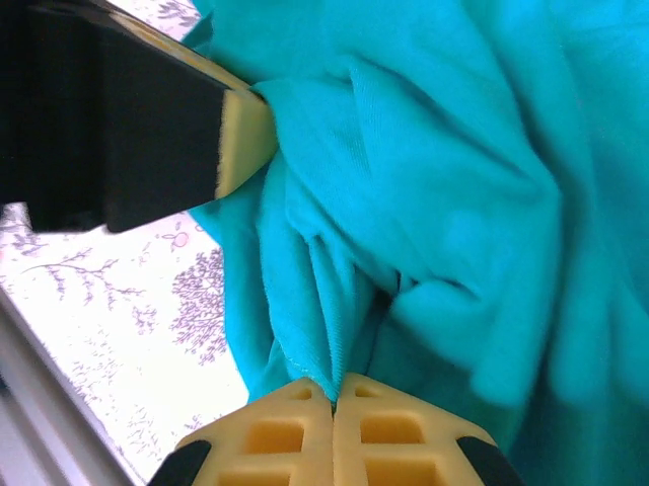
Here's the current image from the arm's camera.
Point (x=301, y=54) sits 13.0cm from the camera.
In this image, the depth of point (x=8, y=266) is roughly 27.3cm.
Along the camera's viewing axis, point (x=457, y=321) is 9.8cm out.
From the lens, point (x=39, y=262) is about 26.3cm away.
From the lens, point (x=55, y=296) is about 24.7cm away.
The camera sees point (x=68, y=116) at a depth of 10.2cm.
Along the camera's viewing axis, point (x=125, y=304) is 22.5cm out.
